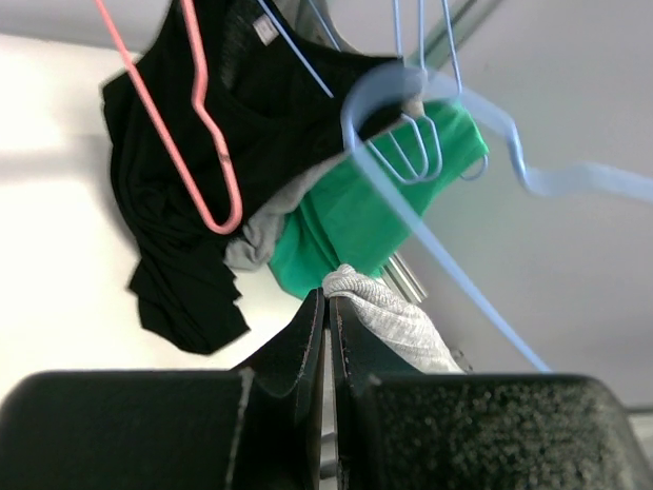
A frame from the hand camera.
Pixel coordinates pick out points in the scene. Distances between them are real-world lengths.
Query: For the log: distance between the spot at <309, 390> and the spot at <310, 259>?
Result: 22.5 in.
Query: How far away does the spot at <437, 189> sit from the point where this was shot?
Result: 17.0 in.
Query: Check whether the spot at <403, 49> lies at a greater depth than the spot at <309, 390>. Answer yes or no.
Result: Yes.
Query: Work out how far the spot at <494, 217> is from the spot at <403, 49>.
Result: 12.9 in.
